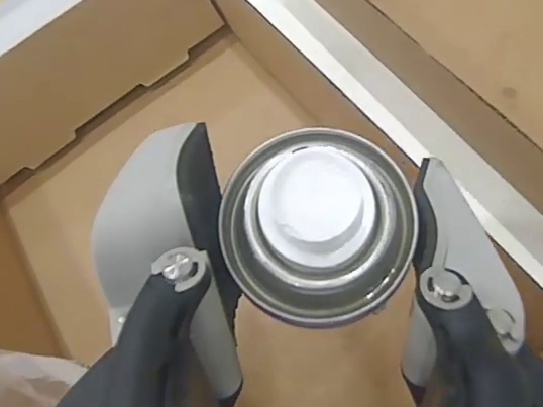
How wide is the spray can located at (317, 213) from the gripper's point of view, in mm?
My estimate is 46 mm.
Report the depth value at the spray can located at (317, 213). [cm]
Approximately 11.1 cm.
